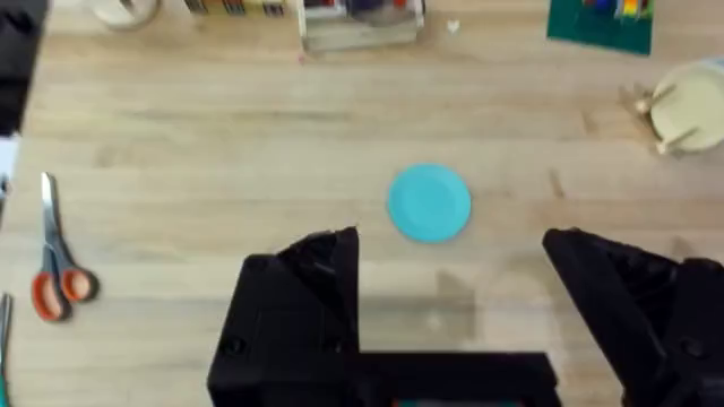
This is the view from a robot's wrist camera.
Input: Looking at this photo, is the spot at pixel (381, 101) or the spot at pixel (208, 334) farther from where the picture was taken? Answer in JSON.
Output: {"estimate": "spot at pixel (381, 101)"}
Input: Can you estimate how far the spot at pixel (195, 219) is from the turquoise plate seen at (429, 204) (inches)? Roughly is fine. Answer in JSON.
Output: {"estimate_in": 13}
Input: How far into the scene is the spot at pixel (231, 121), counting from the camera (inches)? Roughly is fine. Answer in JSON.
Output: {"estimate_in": 24}
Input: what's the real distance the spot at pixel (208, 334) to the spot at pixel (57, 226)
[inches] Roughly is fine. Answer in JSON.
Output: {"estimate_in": 10}
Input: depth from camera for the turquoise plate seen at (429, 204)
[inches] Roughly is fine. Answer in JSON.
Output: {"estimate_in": 23}
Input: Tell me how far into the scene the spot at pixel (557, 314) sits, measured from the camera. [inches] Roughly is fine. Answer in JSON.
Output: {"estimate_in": 21}
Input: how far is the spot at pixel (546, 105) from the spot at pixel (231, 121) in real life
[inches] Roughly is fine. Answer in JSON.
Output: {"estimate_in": 19}
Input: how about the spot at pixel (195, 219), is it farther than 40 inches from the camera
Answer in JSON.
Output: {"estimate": false}
